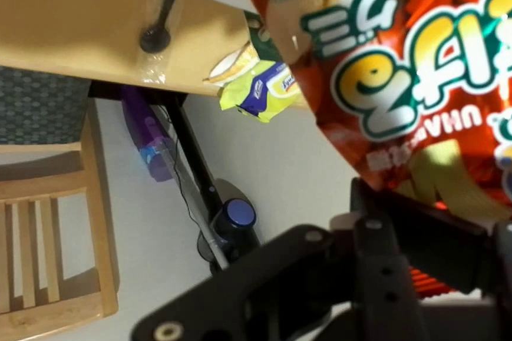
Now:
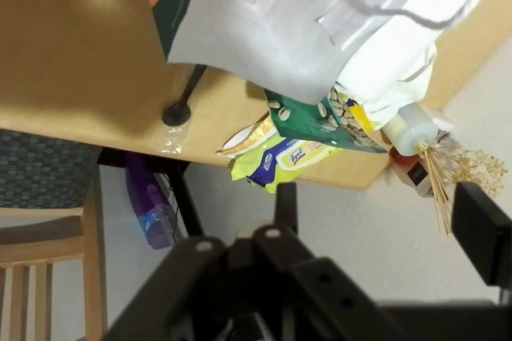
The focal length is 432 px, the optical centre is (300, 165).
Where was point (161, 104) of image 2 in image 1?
[136, 29]
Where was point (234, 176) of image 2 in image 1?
[224, 106]
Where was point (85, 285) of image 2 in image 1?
[90, 218]
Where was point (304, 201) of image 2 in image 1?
[298, 128]
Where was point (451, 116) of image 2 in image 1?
hidden
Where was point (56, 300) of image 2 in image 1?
[64, 232]
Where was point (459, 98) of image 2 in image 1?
hidden
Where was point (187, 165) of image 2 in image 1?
[184, 97]
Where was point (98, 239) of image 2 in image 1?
[99, 173]
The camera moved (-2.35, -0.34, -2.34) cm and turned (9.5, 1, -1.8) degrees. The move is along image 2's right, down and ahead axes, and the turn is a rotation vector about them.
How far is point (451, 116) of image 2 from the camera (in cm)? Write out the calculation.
In image 1: hidden, so can't triangulate
Depth by eye ≈ 84.6 cm
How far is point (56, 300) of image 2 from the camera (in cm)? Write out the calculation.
In image 1: (64, 232)
Lens distortion: small
Corrected for the turn = (64, 232) rotated by (-9.5, -1, 1.8) degrees = (41, 301)
Disparity in x = 41 - 56 = -15 px
Pixels from centre = 41 - 300 = -259 px
Depth = (focal length × move right - pixels from centre × move ahead) / disparity = (432 × (-2.35) - (-259) × (-2.34)) / (-15) = (-1015.2 - 606.06) / (-15) = -1621.26 / (-15) = 108.1 cm
